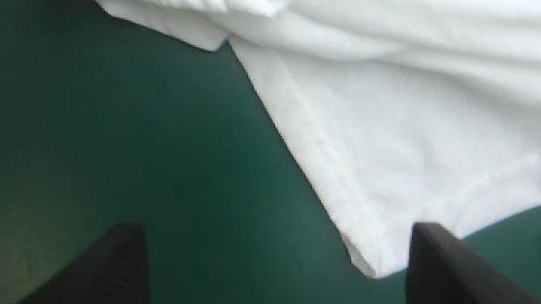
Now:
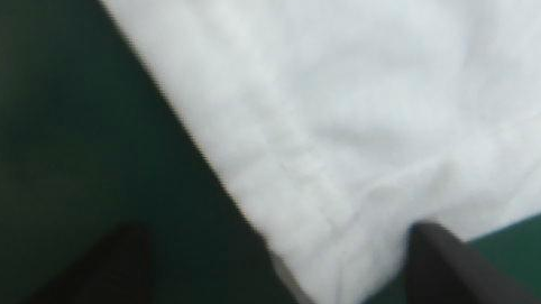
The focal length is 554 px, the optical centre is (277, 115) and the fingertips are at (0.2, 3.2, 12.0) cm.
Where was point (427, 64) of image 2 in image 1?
[410, 168]
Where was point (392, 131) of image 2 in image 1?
[398, 195]
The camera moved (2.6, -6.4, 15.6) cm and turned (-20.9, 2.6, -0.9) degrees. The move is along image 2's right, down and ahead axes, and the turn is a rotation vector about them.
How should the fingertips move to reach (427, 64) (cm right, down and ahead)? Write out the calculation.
Match in image 1: (410, 168)
Lens distortion: small
With the camera's turn undone = (410, 168) rotated by (20.9, -2.6, 0.9) degrees = (388, -36)
Disparity in y = -36 - 64 = -100 px
Pixels from centre = -36 - 115 = -151 px
Depth = (focal length · move down - pixels from centre · move ahead) / disparity = (554 · (-6.4) - (-151) · 15.6) / (-100) = (-3545.6 - (-2355.6)) / (-100) = -1190 / (-100) = 11.9 cm
Right of the camera = (x - centre x) · depth / focal length = (427 - 277) · 11.9 / 554 = 3.2 cm
Down from the camera = (y - centre y) · depth / focal length = (64 - 115) · 11.9 / 554 = -1.1 cm
Offset = (right, down, depth) - fingertips = (3.2, -1.1, 11.9) - (0.2, 3.2, 12.0) = (3.0, -4.3, -0.1) cm
Between the fingers? no
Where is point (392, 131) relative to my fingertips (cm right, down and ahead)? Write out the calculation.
Match in image 1: (398, 195)
Lens distortion: small
With the camera's turn undone = (398, 195) rotated by (20.9, -2.6, 0.9) degrees = (373, -8)
Disparity in y = -8 - 131 = -139 px
Pixels from centre = -8 - 115 = -123 px
Depth = (focal length · move down - pixels from centre · move ahead) / disparity = (554 · (-6.4) - (-123) · 15.6) / (-139) = (-3545.6 - (-1918.8)) / (-139) = -1626.8 / (-139) = 11.7 cm
Right of the camera = (x - centre x) · depth / focal length = (392 - 277) · 11.7 / 554 = 2.4 cm
Down from the camera = (y - centre y) · depth / focal length = (131 - 115) · 11.7 / 554 = 0.3 cm
Offset = (right, down, depth) - fingertips = (2.4, 0.3, 11.7) - (0.2, 3.2, 12.0) = (2.2, -2.9, -0.3) cm
Between the fingers? no
